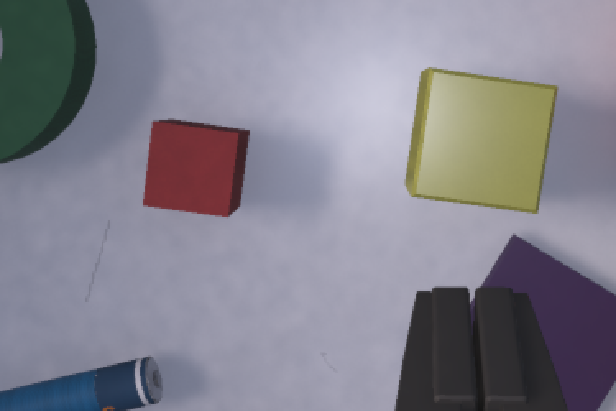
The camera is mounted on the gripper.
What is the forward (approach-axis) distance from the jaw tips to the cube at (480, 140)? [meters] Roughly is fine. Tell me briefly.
Looks like 0.08 m.
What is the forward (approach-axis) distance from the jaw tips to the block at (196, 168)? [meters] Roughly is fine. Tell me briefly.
Looks like 0.08 m.
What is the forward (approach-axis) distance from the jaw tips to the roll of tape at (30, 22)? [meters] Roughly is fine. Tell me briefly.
Looks like 0.10 m.
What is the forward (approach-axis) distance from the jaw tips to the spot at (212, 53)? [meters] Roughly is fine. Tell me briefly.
Looks like 0.11 m.
